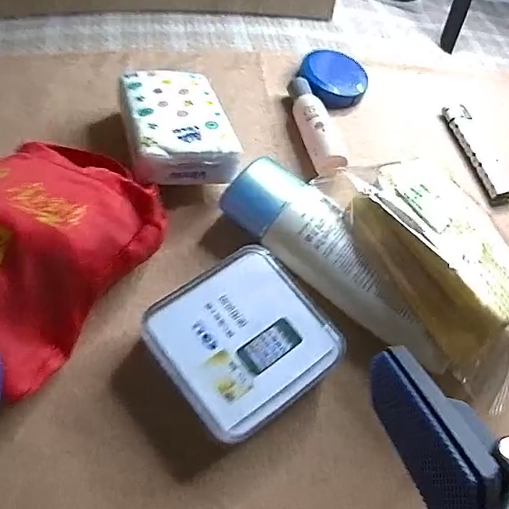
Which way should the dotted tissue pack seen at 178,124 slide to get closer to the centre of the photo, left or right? right
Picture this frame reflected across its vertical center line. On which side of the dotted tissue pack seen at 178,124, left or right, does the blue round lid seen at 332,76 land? left
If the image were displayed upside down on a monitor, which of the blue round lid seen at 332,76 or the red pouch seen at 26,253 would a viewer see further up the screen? the red pouch
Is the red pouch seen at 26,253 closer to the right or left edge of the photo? left
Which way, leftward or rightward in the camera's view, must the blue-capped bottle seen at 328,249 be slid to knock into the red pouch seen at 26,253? leftward
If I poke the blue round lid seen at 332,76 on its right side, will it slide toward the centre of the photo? yes
